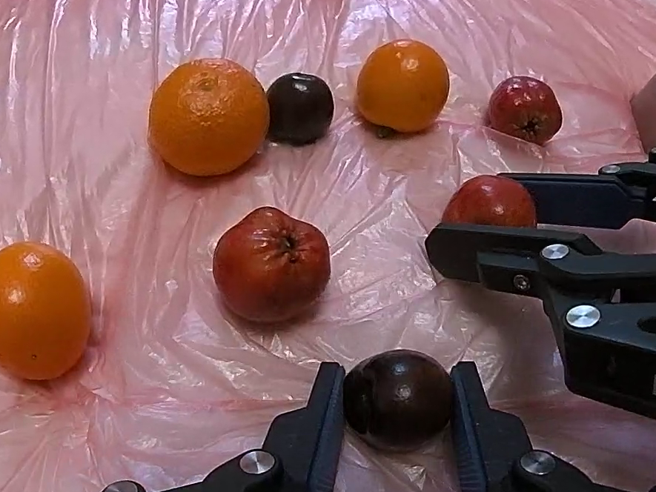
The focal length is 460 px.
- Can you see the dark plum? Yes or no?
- Yes.
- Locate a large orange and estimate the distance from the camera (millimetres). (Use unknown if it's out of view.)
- (207, 117), 138 mm
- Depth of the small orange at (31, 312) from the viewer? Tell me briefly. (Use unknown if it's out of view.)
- Somewhere near 88 mm.
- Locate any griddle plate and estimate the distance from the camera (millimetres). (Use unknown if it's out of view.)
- unknown
